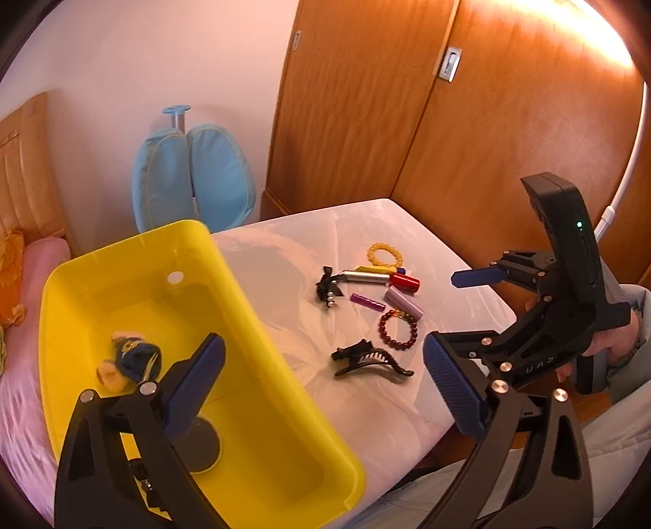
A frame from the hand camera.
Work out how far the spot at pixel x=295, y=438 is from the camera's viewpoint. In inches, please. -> About 9.0 inches from the camera.
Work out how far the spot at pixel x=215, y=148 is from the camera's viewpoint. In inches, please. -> About 27.2 inches from the camera.
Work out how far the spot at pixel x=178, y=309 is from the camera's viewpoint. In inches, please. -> About 12.1 inches from the camera.
